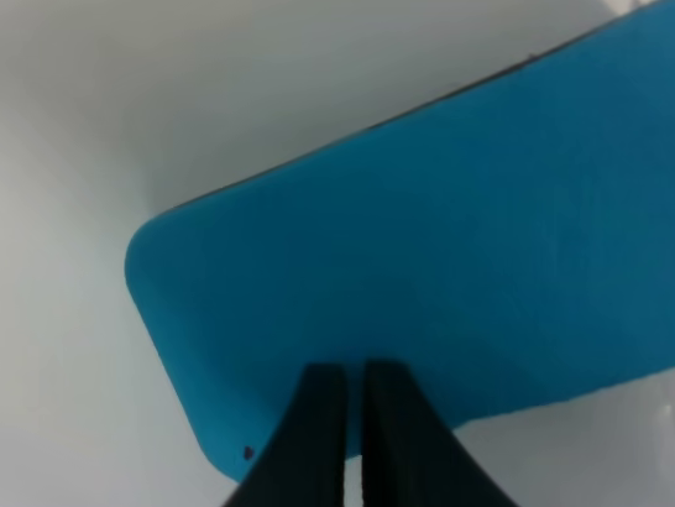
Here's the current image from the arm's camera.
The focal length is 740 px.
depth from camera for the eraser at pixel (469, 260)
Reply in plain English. Close to 116 mm.
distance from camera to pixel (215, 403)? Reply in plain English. Approximately 127 mm.
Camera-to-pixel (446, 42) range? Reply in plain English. Its depth is about 143 mm.
